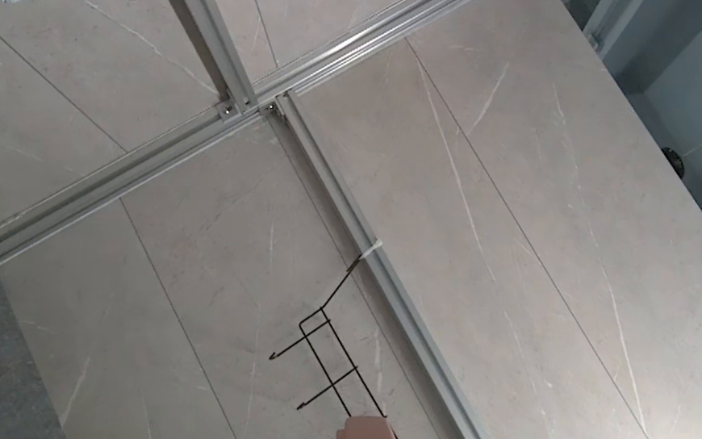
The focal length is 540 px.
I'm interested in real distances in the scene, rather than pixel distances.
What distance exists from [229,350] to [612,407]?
0.556 metres

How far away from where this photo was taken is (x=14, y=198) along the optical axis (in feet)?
2.571

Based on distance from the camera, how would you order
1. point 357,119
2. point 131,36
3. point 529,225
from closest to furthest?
point 131,36, point 529,225, point 357,119

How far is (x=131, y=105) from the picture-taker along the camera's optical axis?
76.2 cm

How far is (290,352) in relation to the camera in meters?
0.782

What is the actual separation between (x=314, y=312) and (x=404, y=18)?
45.5 cm

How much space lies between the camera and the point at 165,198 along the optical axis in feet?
2.817

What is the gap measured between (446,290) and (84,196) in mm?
556

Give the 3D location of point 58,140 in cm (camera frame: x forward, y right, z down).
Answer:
(73.9, -37.8, -9.1)

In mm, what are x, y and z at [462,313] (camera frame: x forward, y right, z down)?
(779, 165, 131)

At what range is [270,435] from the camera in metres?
0.753

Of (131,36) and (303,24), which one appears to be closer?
(131,36)

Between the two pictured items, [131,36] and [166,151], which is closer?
[131,36]

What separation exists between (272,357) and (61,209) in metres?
0.376

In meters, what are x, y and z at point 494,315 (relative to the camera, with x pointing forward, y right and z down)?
(0.775, 0.211, 0.133)

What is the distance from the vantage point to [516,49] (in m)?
0.885

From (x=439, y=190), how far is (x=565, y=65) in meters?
0.276

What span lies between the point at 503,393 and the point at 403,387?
0.143 m

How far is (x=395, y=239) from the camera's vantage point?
0.815 metres

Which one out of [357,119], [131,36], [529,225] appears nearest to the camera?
[131,36]

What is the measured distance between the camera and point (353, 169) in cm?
84.9

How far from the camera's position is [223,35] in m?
0.697

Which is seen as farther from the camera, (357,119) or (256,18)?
(357,119)
